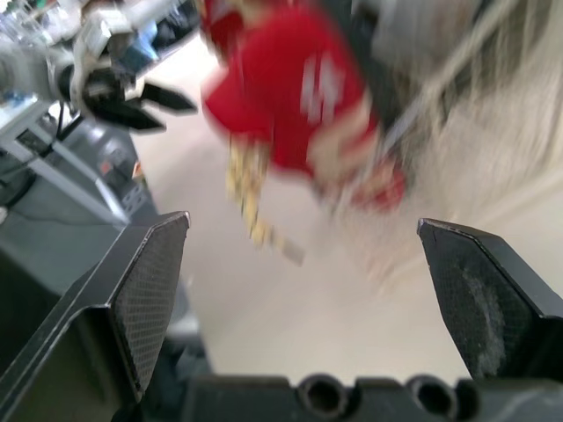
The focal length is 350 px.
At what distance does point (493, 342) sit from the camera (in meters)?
0.068

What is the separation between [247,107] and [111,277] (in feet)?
0.308

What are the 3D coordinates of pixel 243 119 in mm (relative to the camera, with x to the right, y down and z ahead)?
(-15, -38, 140)

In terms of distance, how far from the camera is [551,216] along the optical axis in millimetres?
223

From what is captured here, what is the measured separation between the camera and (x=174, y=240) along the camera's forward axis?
9.2cm

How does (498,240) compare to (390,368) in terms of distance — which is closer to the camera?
(498,240)

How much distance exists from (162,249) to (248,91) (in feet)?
0.257

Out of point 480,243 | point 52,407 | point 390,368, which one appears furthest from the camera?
point 390,368

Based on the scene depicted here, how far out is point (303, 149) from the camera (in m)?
0.154

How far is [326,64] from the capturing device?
13.2cm

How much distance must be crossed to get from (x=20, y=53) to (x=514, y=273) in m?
0.501

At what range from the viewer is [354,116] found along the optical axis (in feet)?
0.484

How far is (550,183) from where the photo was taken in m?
0.235

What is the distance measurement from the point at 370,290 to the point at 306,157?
0.447 feet

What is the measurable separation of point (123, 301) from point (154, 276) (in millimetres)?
14

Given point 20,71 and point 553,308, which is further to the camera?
point 20,71

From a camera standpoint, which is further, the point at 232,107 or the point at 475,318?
the point at 232,107

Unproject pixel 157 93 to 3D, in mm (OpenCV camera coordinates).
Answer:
(-146, -142, 413)

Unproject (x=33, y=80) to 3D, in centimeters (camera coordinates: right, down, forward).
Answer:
(-28.1, -15.0, 39.1)

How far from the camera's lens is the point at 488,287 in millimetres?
70

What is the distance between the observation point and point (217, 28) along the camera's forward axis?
26.9 cm

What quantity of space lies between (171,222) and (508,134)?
286 millimetres

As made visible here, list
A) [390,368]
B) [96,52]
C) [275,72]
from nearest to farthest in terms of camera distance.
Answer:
[275,72]
[390,368]
[96,52]
